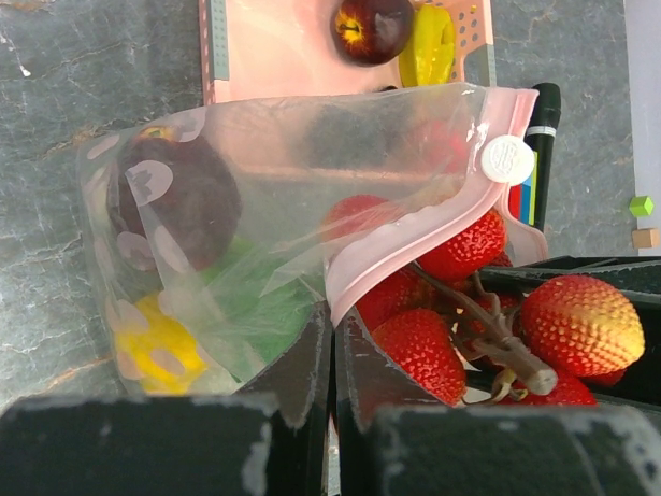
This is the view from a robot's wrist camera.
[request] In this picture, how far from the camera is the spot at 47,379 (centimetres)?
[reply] 33.8 centimetres
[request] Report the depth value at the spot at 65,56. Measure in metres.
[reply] 0.353 metres
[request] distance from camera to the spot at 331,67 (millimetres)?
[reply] 469 millimetres
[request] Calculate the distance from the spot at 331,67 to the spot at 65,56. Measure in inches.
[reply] 9.3 inches
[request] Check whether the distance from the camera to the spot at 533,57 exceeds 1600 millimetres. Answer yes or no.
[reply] no
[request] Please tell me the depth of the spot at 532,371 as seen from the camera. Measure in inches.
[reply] 6.5 inches
